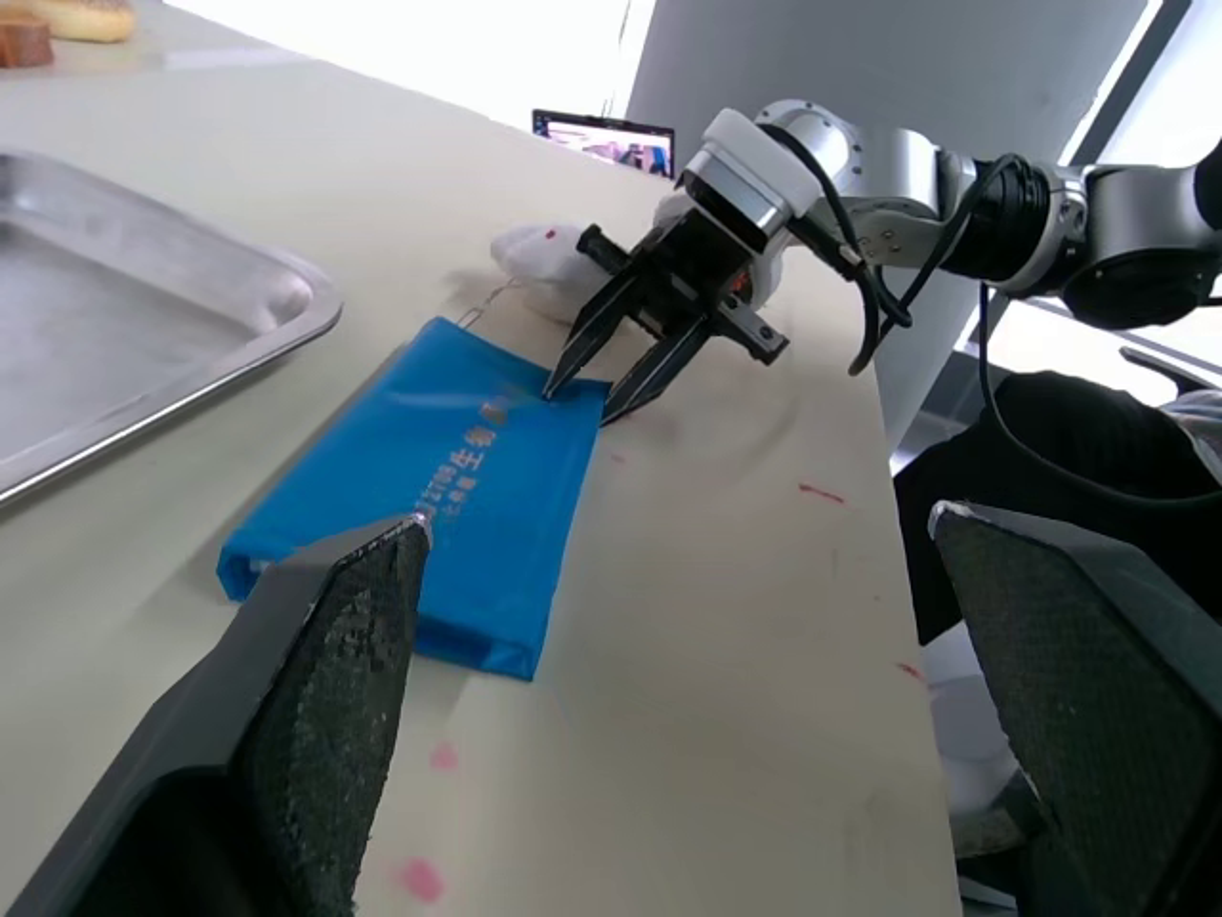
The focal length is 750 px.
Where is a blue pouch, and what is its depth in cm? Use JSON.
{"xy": [451, 438], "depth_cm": 26.7}
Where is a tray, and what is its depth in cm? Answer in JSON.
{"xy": [138, 310], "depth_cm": 29.5}
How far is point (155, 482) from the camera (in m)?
0.229
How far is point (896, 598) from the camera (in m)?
0.279
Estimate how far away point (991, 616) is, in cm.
9.1
